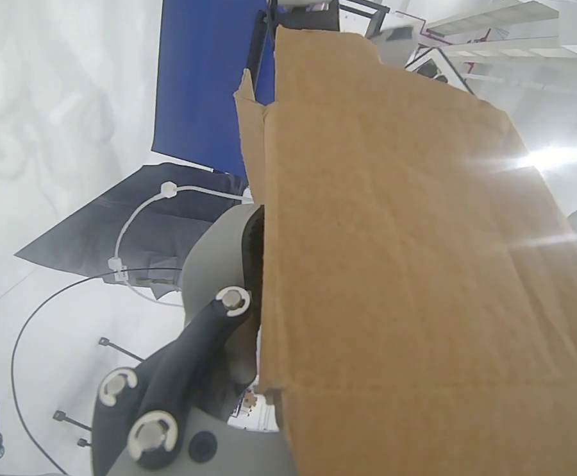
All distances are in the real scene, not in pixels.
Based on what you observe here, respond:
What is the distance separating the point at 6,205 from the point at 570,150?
7029 millimetres

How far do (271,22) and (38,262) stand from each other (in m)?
0.905

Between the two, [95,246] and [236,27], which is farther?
[95,246]

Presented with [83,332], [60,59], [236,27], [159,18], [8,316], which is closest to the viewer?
[60,59]

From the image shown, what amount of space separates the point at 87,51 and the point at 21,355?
161.5 cm

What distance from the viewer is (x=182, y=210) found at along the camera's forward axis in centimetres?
84.8

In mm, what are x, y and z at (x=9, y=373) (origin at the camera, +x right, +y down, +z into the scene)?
(-1200, 583, 1202)

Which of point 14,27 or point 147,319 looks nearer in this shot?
point 14,27

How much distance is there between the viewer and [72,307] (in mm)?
1616

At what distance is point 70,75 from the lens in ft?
0.892

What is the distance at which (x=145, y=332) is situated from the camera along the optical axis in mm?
2754

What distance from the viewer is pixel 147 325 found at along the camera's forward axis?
2.781 meters

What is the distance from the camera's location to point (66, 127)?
28.8 cm

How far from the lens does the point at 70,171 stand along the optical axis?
0.313 metres

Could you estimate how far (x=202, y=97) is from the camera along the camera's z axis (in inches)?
19.61

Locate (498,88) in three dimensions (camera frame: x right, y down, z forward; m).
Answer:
(4.445, -3.161, 6.432)

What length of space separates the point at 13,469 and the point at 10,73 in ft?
6.304

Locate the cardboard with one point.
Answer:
[418, 281]
